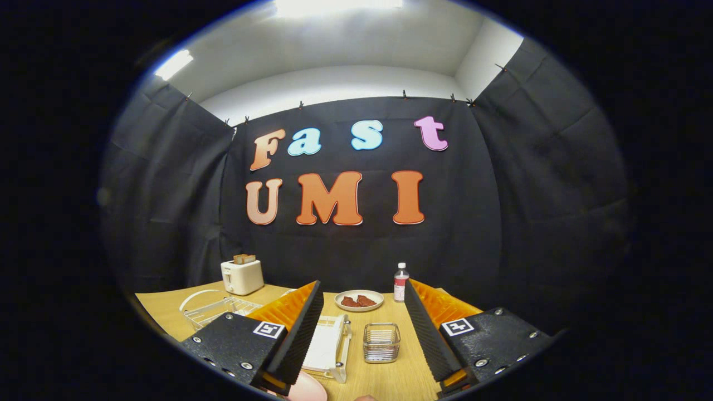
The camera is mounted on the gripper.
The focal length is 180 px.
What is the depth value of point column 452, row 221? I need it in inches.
32.4
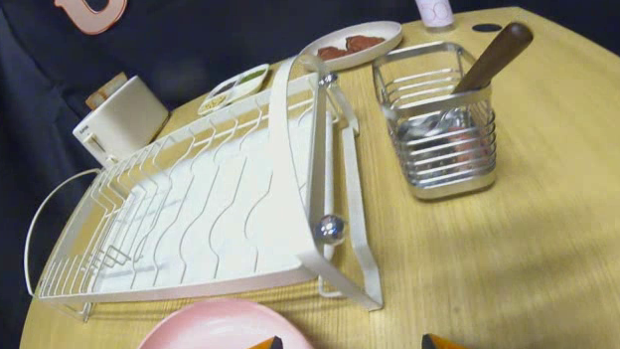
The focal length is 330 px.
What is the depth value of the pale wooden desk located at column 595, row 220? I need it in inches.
6.0
